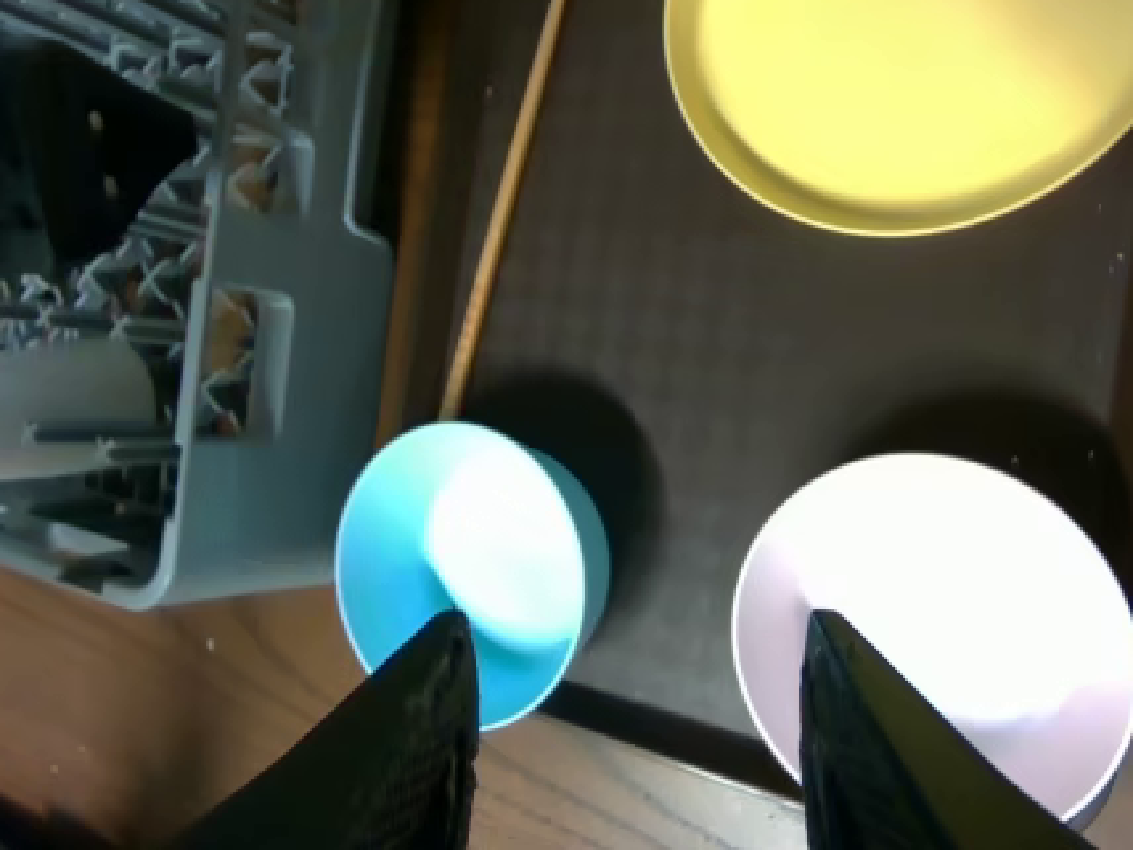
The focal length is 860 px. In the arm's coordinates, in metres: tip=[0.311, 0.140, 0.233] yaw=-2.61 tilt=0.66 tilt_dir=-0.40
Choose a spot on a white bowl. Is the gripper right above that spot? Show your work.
White bowl: pixel (914, 544)
Spot straight below the gripper: (901, 526)
Offset right in the image ~ 0.003 m
Offset up in the image ~ -0.006 m
Image right, in the arm's axes = (cos(yaw), sin(yaw)) = (cos(-2.61), sin(-2.61)) = (-0.862, -0.507)
Image up, in the arm's axes = (-sin(yaw), cos(yaw)) = (0.507, -0.862)
Move = offset right * image right + offset up * image up = 0.003 * (-0.862, -0.507) + (-0.006) * (0.507, -0.862) = (-0.006, 0.004) m
Target = tip + move = (0.311, 0.140) + (-0.006, 0.004) = (0.305, 0.144) m
Length of the move = sqrt((-0.006)**2 + 0.004**2) = 0.007 m
Lined up (within 0.02 m)? 0.007 < 0.02, so yes
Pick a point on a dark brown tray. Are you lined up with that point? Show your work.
Dark brown tray: pixel (726, 348)
Spot straight below the gripper: (901, 526)
Offset right in the image ~ -0.068 m
Offset up in the image ~ 0.066 m
Image right, in the arm's axes = (cos(yaw), sin(yaw)) = (cos(-2.61), sin(-2.61)) = (-0.862, -0.507)
Image up, in the arm's axes = (-sin(yaw), cos(yaw)) = (0.507, -0.862)
Move = offset right * image right + offset up * image up = -0.068 * (-0.862, -0.507) + 0.066 * (0.507, -0.862) = (0.092, -0.022) m
Target = tip + move = (0.311, 0.140) + (0.092, -0.022) = (0.403, 0.118) m
Length of the move = sqrt(0.092**2 + (-0.022)**2) = 0.095 m
Lined up (within 0.02 m)? 0.095 >= 0.02, so no
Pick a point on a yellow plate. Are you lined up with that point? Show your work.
Yellow plate: pixel (927, 43)
Spot straight below the gripper: (901, 526)
Offset right in the image ~ 0.011 m
Offset up in the image ~ 0.175 m
Image right, in the arm's axes = (cos(yaw), sin(yaw)) = (cos(-2.61), sin(-2.61)) = (-0.862, -0.507)
Image up, in the arm's axes = (-sin(yaw), cos(yaw)) = (0.507, -0.862)
Move = offset right * image right + offset up * image up = 0.011 * (-0.862, -0.507) + 0.175 * (0.507, -0.862) = (0.079, -0.156) m
Target = tip + move = (0.311, 0.140) + (0.079, -0.156) = (0.390, -0.016) m
Length of the move = sqrt(0.079**2 + (-0.156)**2) = 0.175 m
Lined up (within 0.02 m)? 0.175 >= 0.02, so no
